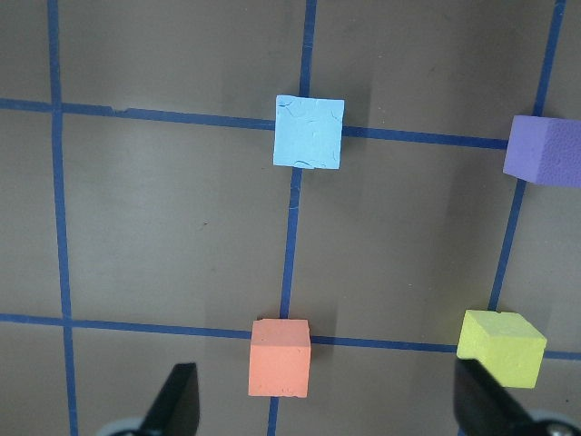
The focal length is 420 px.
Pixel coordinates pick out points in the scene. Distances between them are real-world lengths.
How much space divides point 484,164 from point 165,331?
0.399 meters

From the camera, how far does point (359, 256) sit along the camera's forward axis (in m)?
0.468

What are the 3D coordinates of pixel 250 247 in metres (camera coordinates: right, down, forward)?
(-0.046, 0.032, 0.464)

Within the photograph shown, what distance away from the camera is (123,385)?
508 mm

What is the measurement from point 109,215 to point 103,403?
240 mm

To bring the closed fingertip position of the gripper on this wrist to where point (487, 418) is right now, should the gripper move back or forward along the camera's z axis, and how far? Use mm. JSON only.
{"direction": "back", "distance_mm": 41}

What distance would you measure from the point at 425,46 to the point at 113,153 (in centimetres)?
33.1

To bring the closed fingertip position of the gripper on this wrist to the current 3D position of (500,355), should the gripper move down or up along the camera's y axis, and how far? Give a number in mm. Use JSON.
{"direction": "down", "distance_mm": 84}

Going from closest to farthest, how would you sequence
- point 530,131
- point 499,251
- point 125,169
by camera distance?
point 530,131 → point 125,169 → point 499,251

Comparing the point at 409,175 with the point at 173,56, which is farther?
the point at 409,175

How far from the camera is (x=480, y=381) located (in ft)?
0.414

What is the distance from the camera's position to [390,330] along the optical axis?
49.2 cm

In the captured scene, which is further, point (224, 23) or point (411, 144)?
point (411, 144)

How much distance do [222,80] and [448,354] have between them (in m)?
0.401

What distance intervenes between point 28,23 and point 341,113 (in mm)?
313

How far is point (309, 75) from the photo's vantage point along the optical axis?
16.47 inches

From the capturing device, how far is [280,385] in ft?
1.438

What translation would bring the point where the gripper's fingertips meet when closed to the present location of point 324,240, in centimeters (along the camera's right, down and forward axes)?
(2.3, -3.3, 30.3)

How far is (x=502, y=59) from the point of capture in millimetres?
416

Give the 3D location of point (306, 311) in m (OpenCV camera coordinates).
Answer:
(0.016, 0.107, 0.485)

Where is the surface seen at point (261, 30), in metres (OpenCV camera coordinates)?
(-0.029, -0.181, 0.406)

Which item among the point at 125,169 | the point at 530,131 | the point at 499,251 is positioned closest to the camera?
the point at 530,131

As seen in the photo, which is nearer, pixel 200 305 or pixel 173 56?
pixel 173 56

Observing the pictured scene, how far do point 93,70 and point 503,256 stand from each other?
1.554ft

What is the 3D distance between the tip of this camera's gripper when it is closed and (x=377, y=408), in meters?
0.412

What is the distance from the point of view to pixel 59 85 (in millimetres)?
417

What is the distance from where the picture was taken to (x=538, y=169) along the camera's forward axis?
1.252 ft
